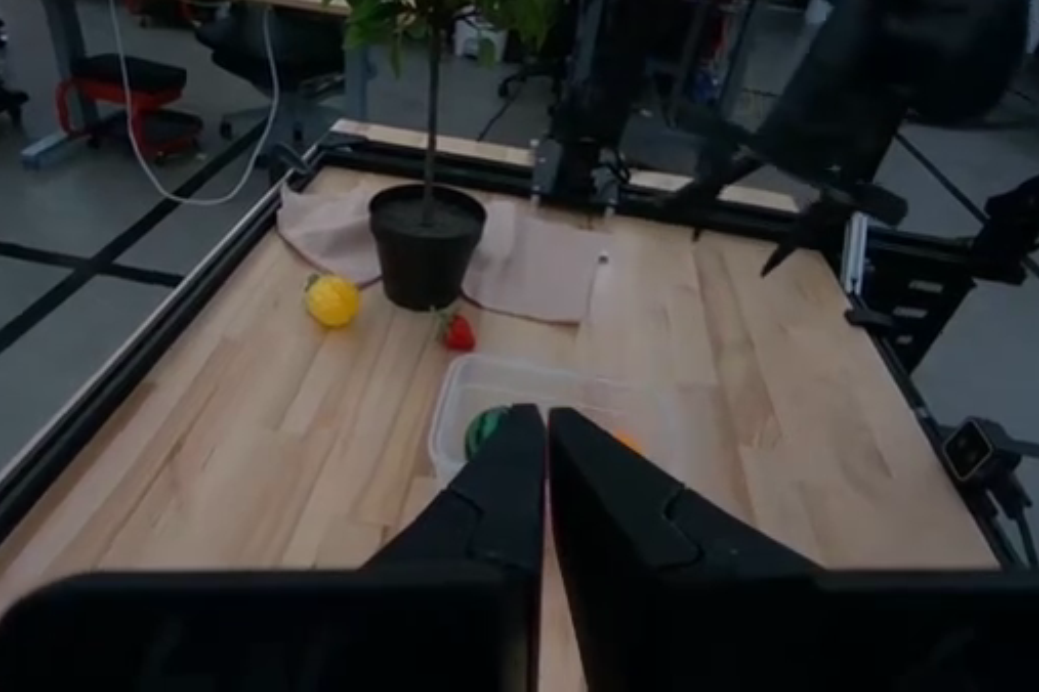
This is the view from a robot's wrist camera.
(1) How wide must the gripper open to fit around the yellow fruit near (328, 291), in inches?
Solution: 1.9
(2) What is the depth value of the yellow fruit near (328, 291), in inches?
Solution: 25.5
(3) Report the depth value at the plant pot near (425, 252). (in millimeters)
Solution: 648
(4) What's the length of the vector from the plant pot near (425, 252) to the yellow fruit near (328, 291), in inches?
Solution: 4.0
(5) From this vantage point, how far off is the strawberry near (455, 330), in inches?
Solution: 25.5
